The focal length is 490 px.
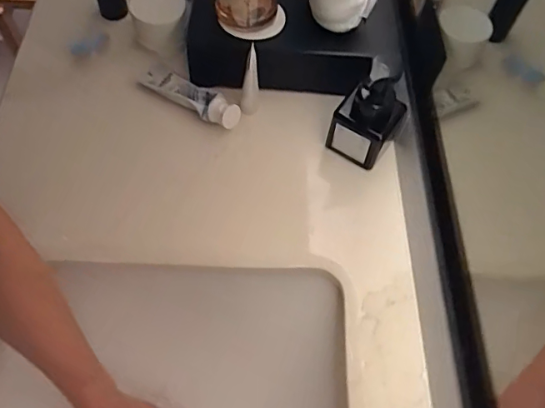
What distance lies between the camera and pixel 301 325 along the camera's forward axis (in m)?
0.554

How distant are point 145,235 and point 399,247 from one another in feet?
0.930

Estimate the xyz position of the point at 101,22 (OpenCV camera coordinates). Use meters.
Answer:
(-0.244, -0.258, 0.698)

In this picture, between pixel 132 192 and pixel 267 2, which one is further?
pixel 267 2

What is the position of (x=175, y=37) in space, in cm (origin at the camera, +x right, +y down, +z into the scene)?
(-13.0, -22.3, 65.5)

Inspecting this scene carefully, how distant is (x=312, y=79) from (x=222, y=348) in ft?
1.152

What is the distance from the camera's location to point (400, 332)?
50.6cm

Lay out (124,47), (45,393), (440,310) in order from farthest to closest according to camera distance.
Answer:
1. (124,47)
2. (440,310)
3. (45,393)

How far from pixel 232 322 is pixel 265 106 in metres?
0.278

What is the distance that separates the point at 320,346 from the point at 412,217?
0.192m

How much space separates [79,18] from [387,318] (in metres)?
0.579

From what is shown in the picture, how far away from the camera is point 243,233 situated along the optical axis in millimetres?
559

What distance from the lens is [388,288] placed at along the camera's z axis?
0.524 meters

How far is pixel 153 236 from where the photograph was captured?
1.756 ft

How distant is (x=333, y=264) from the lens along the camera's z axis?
1.793ft

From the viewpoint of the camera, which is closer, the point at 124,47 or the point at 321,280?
the point at 321,280

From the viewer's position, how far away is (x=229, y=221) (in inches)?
22.09

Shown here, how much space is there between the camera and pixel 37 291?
40.6cm

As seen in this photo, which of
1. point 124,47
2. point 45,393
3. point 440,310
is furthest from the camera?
point 124,47

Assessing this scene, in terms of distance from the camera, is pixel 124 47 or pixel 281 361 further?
pixel 124 47

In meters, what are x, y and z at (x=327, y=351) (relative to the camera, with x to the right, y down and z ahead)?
(0.061, 0.164, 0.544)

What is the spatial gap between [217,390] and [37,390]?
0.189 meters

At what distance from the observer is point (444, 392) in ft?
1.723
